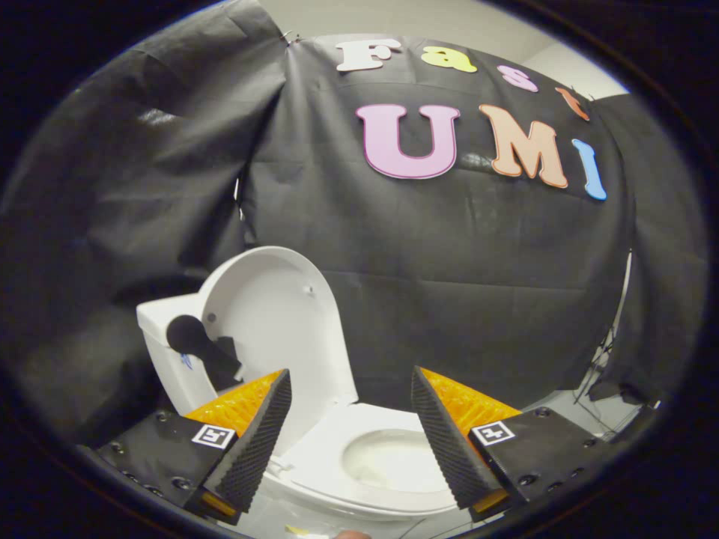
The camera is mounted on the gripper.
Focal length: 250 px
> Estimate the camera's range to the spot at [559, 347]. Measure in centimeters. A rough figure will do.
It's about 62 cm away.
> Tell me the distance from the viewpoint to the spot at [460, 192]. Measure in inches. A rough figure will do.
About 25 in from the camera.
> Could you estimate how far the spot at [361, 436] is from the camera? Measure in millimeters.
Its depth is about 355 mm.
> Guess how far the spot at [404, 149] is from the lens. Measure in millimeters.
It's 630 mm away.
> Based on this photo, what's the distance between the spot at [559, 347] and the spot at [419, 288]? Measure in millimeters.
Straight line: 618 mm.
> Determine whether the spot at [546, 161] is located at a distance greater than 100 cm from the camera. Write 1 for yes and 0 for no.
0
